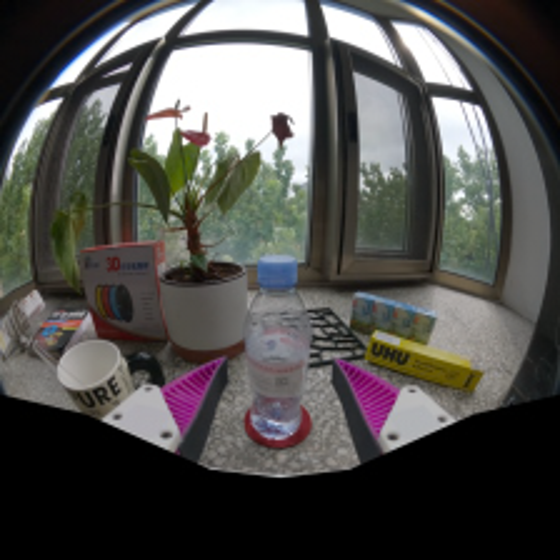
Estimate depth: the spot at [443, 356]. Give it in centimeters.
about 28.2 centimeters
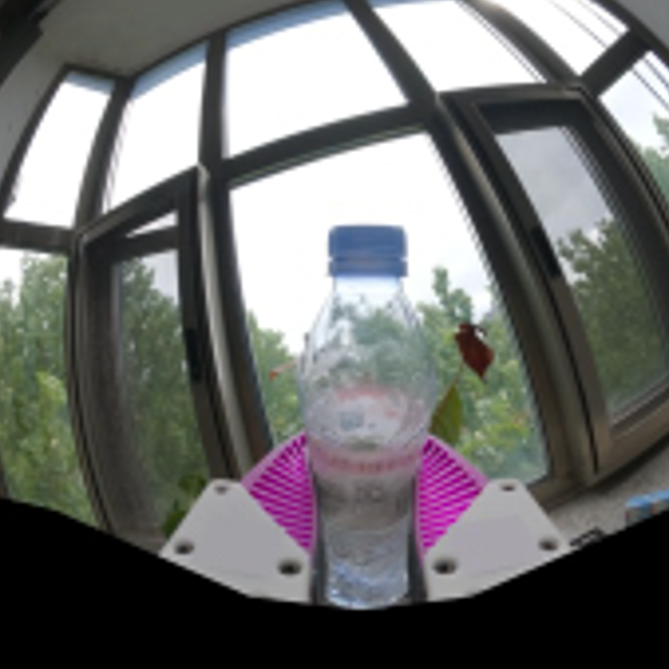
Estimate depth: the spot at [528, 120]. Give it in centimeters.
about 78.0 centimeters
